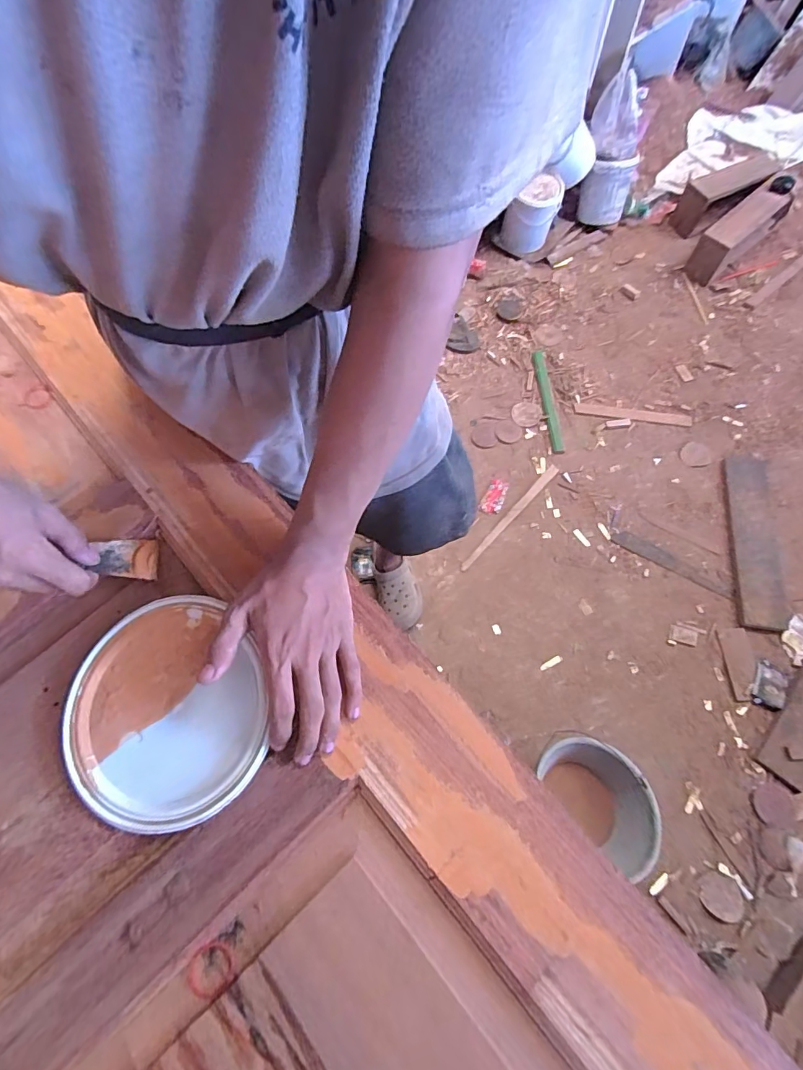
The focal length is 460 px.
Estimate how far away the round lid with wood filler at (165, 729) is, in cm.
38.2
